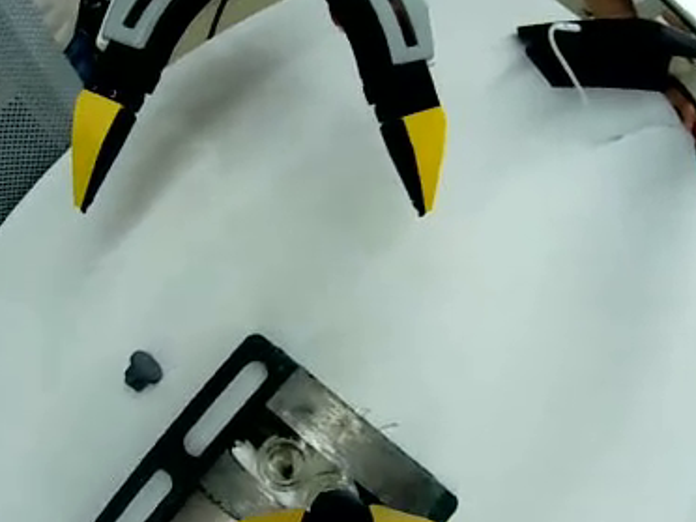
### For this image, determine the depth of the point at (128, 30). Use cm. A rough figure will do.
Approximately 12 cm.

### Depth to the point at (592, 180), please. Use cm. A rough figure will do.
About 26 cm from the camera.

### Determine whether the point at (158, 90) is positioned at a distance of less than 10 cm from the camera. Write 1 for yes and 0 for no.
0

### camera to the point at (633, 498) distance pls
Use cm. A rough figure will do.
The depth is 18 cm.

